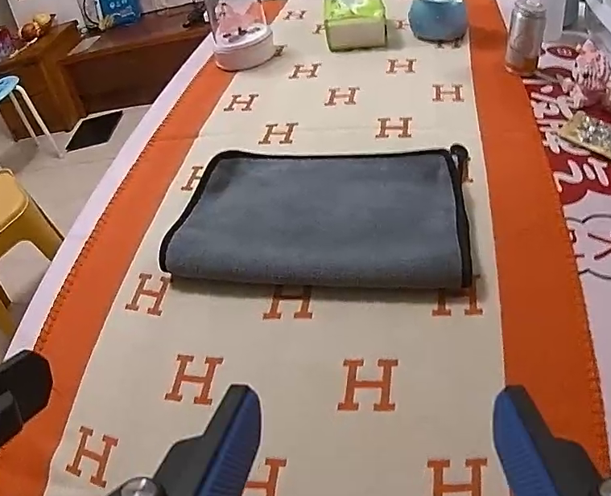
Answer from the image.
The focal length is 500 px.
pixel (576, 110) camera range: 0.585 metres
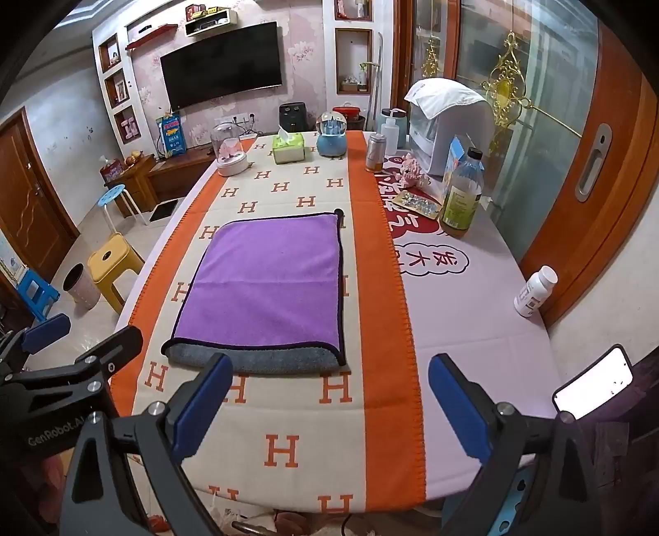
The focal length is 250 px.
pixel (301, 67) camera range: 1.514 metres
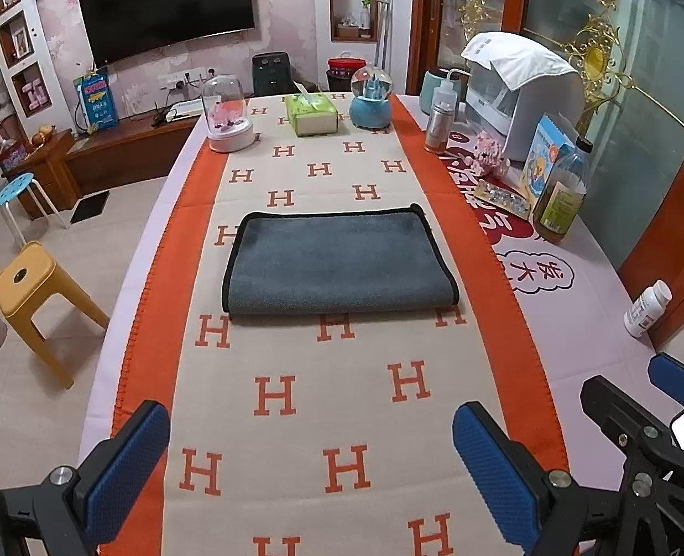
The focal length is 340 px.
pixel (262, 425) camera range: 0.323 metres
